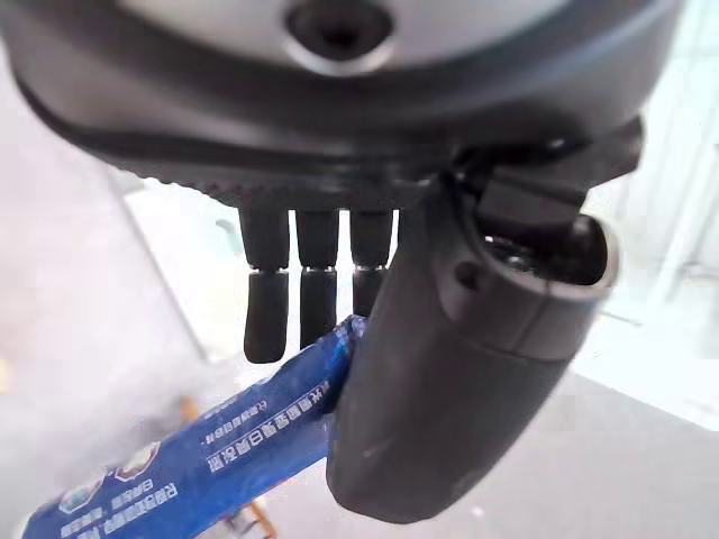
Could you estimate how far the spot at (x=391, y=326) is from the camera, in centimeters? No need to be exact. 7
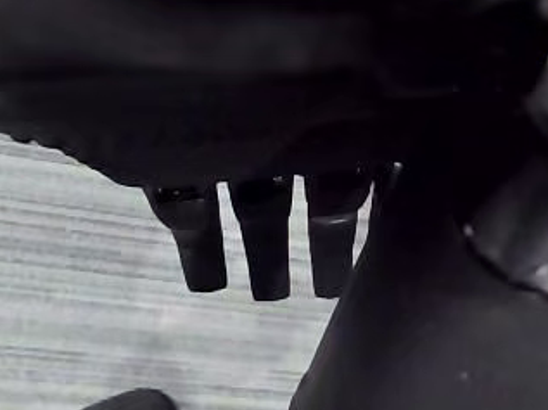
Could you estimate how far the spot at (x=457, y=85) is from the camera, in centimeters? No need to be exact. 6
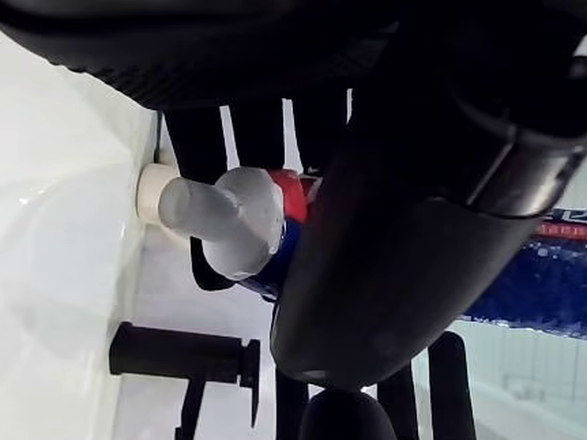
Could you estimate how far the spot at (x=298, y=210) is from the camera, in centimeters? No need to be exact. 10
